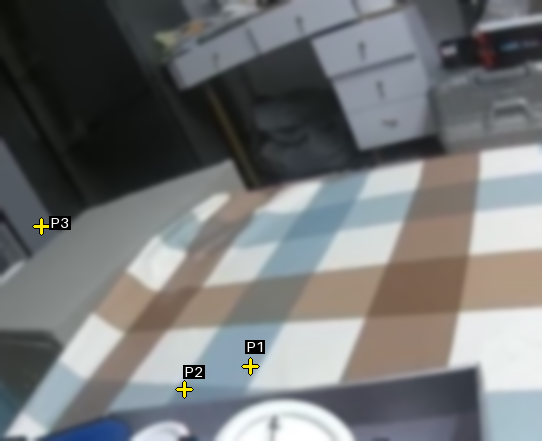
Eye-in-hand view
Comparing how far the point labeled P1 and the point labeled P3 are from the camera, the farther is the point labeled P3.
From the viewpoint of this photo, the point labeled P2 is 0.318 metres away.
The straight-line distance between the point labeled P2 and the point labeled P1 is 0.054 metres.
